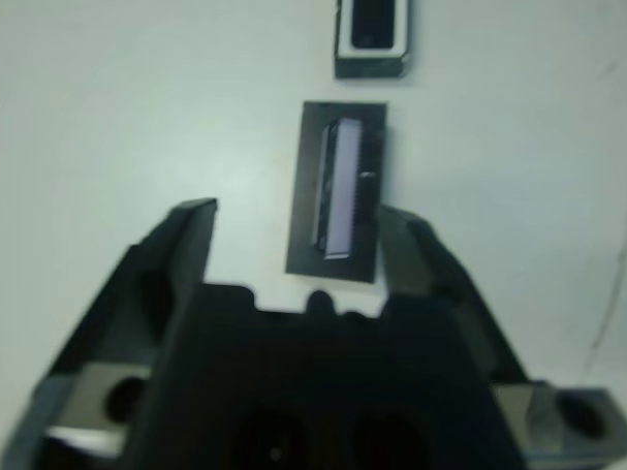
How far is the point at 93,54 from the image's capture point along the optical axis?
24.9 centimetres

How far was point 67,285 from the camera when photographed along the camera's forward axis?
225 millimetres

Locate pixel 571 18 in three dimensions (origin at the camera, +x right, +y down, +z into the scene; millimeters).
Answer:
(179, -151, 212)

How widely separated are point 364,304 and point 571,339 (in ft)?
0.394

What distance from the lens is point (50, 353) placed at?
220 mm

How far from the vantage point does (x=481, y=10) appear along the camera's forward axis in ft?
0.720

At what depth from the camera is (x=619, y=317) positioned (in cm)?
18.3

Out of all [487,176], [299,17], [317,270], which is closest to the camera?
[317,270]

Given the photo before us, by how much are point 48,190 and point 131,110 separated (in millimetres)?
96

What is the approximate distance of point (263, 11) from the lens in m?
0.237

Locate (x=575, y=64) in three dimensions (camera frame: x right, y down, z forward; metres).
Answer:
(0.175, -0.114, 0.207)

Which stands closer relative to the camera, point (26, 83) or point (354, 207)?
point (354, 207)

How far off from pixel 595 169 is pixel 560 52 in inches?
3.33

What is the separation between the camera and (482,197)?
201mm

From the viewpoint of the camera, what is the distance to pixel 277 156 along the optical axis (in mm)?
220

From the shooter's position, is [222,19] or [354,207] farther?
[222,19]

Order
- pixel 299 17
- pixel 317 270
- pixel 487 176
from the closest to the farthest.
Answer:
pixel 317 270 < pixel 487 176 < pixel 299 17

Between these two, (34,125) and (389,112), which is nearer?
(389,112)

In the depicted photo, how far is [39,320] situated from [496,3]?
0.414 metres

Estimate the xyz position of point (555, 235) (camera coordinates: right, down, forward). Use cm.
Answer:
(14.7, 0.0, 19.4)

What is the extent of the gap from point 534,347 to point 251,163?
21.5 cm

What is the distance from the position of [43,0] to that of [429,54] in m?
0.356

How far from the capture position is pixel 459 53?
0.710 feet
